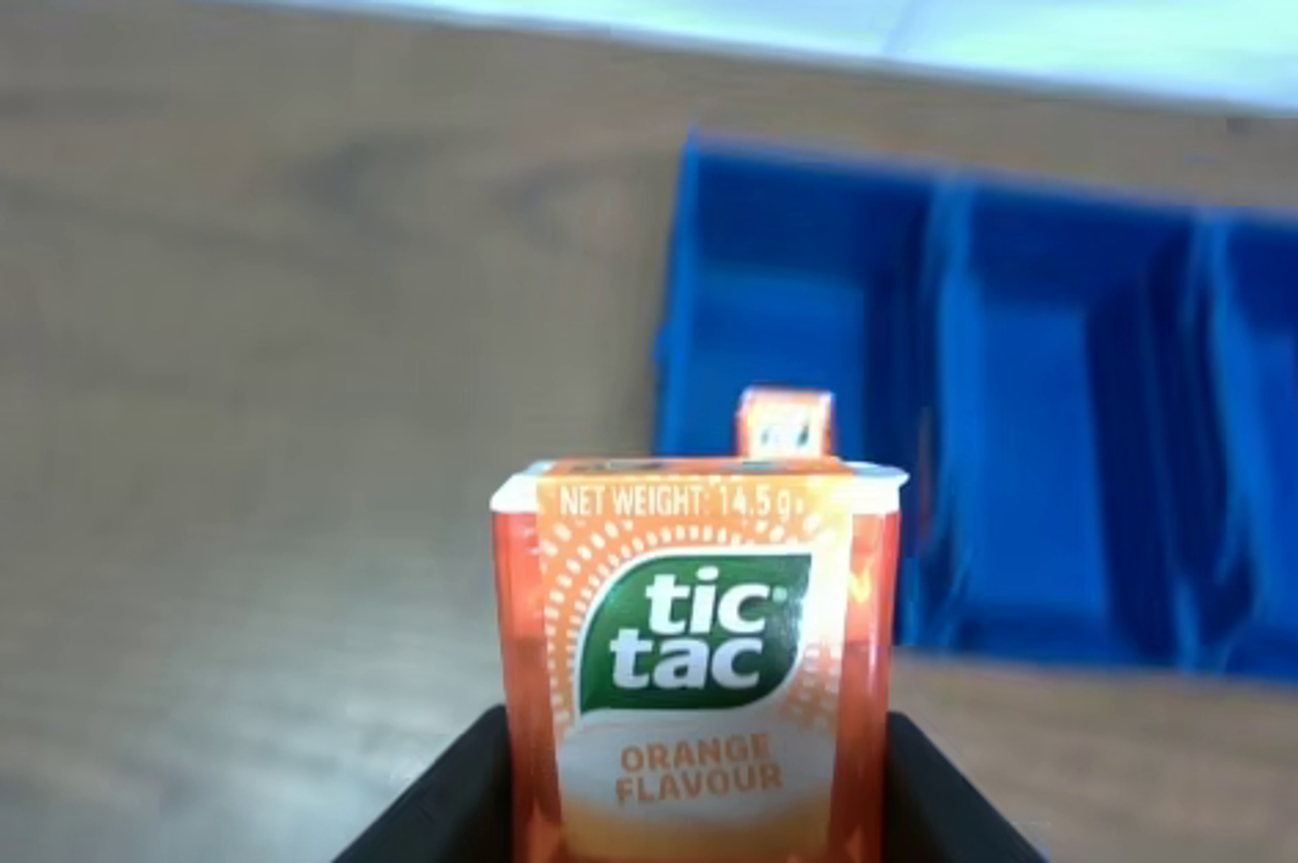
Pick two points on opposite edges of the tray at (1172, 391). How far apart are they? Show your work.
Real size ≈ 16.9 cm
Opposite edges: (1082, 663), (1140, 202)
Apparent size = √((1140 - 1082)² + (663 - 202)²) = 465 px
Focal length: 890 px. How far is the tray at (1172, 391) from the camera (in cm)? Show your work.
Distance from the camera = focal length · real size / apparent size = 890 · 16.9 / 465 = 32.3 cm
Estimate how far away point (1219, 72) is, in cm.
42.3
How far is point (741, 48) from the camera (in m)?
0.43
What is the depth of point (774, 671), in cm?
7.9
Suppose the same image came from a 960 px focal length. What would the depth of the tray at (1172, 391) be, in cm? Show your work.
Distance from the camera = focal length · real size / apparent size = 960 · 16.9 / 465 = 34.9 cm
